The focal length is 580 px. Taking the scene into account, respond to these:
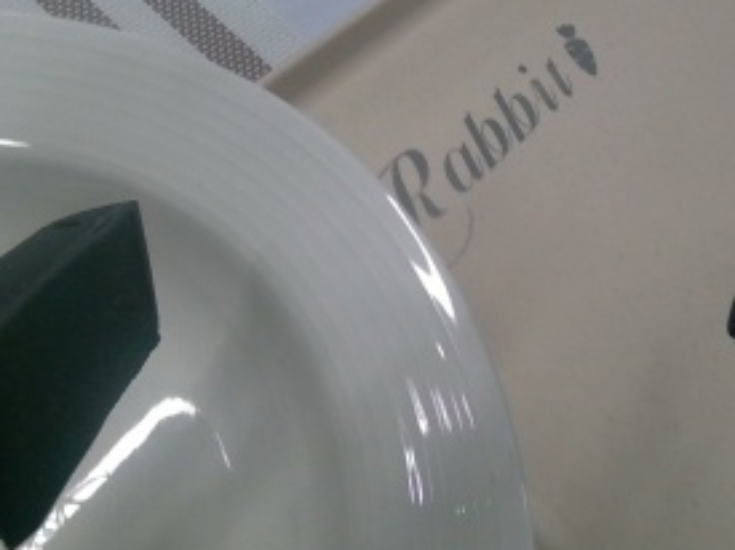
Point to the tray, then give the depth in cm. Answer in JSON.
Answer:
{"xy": [669, 156], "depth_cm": 16.9}

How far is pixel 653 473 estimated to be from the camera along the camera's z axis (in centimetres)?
13.7

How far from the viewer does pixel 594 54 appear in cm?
18.0

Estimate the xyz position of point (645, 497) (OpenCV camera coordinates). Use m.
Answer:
(0.067, 0.054, 0.135)

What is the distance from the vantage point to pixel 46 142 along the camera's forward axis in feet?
0.413

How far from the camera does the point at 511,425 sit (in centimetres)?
10.6

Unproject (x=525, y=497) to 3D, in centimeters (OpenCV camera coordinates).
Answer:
(2.8, 4.0, 10.1)

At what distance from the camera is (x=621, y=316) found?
151 mm

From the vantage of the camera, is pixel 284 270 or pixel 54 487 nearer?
pixel 54 487

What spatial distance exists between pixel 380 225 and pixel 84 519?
0.086 metres

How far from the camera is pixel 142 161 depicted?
126 mm

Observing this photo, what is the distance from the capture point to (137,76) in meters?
0.127

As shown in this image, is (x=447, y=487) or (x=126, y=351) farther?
(x=447, y=487)

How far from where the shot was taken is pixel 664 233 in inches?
6.29

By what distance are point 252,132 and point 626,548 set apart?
4.99 inches

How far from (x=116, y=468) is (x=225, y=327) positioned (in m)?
0.037

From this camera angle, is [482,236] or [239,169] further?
[482,236]

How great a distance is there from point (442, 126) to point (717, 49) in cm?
10.0

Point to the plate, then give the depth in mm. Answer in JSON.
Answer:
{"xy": [348, 393], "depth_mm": 113}
